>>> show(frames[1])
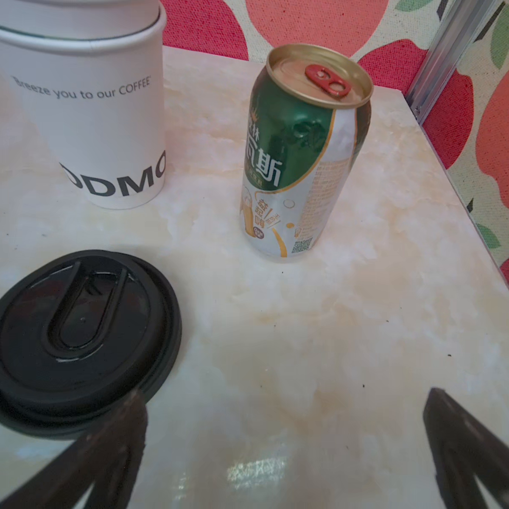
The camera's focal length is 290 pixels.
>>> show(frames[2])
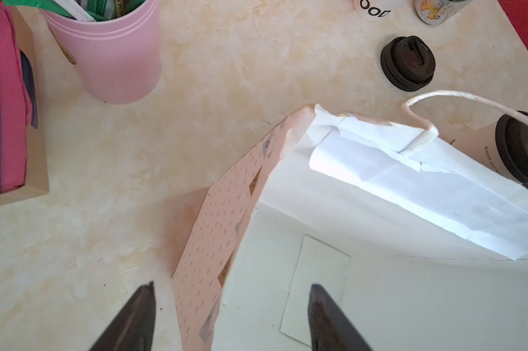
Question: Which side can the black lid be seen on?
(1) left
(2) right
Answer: 2

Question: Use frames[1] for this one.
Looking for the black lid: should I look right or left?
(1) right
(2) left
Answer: 2

